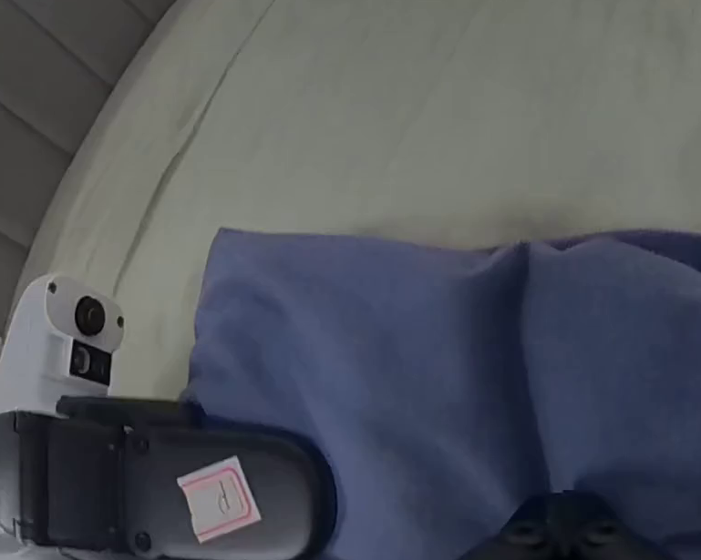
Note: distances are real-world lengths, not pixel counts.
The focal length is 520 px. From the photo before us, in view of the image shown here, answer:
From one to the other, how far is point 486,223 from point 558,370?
0.074 metres

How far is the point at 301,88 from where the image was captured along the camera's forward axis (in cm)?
31.3

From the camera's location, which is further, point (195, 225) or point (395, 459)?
point (195, 225)

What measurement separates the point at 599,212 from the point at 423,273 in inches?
2.38

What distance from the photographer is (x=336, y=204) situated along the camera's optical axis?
0.764 feet

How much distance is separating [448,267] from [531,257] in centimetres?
2.2

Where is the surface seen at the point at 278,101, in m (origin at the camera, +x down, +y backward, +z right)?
(-0.111, -0.325, -0.051)

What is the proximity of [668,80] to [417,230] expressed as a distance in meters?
0.108

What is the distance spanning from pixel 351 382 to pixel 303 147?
0.172m

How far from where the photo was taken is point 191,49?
564mm

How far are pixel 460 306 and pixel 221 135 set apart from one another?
0.947 feet

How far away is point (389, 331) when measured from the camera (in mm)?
133

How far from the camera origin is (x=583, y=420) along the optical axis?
0.104 meters

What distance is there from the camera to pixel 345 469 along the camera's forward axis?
138 millimetres

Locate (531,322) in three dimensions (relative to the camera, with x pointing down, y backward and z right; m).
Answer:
(0.010, -0.119, 0.043)

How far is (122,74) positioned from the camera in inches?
35.40

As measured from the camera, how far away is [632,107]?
0.152m

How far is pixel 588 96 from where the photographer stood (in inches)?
6.58

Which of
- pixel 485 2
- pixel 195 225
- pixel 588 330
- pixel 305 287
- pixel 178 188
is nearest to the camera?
pixel 588 330

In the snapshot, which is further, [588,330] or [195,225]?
[195,225]

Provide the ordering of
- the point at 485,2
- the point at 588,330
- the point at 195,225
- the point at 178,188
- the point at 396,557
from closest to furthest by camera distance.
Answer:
the point at 588,330
the point at 396,557
the point at 485,2
the point at 195,225
the point at 178,188

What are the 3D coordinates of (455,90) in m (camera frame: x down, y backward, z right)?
(-0.083, -0.216, 0.042)

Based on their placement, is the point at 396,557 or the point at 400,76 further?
the point at 400,76
